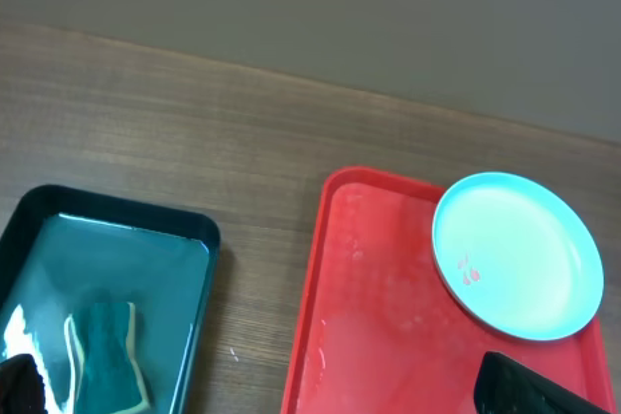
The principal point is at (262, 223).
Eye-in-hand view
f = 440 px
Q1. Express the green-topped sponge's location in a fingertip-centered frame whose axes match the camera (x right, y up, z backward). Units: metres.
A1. (-0.111, -0.099, -0.233)

